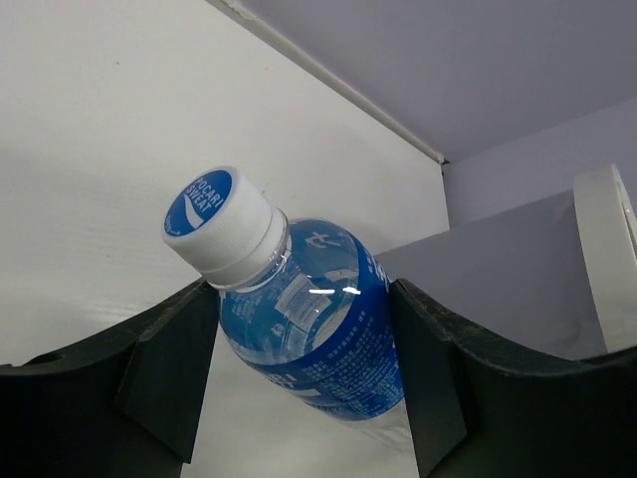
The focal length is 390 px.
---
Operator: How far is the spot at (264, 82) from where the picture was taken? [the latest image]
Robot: 42.3 cm
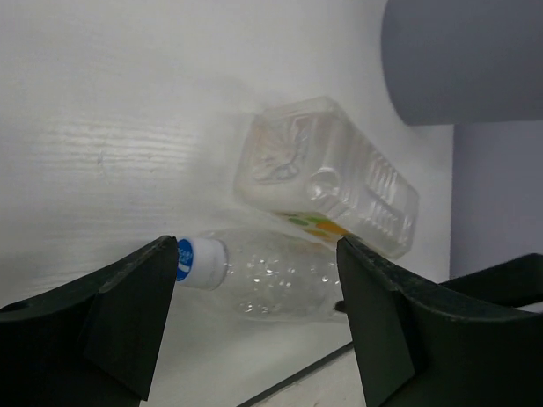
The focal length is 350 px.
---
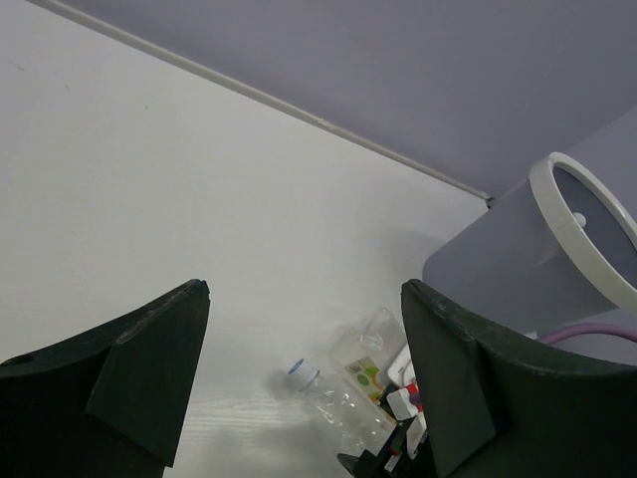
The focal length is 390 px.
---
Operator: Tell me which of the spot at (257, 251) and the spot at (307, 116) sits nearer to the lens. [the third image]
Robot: the spot at (257, 251)
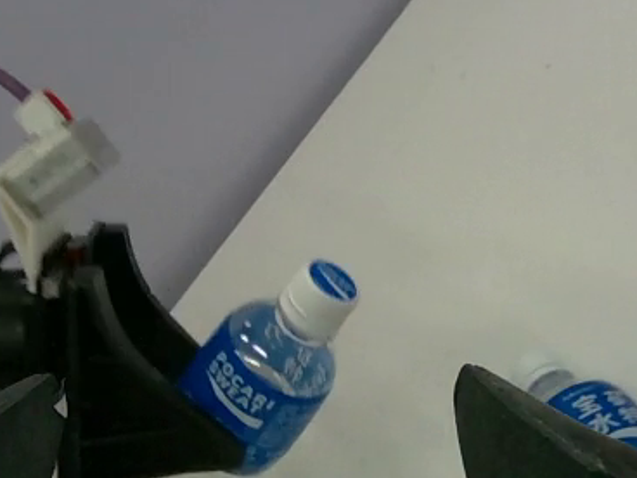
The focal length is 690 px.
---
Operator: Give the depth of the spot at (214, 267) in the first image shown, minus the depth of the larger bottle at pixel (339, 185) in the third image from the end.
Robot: -12.1 cm
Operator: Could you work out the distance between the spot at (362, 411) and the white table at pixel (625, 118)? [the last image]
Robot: 30.1 cm
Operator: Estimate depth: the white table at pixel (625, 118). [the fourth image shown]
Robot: 54.2 cm
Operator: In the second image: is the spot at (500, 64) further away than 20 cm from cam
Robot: yep
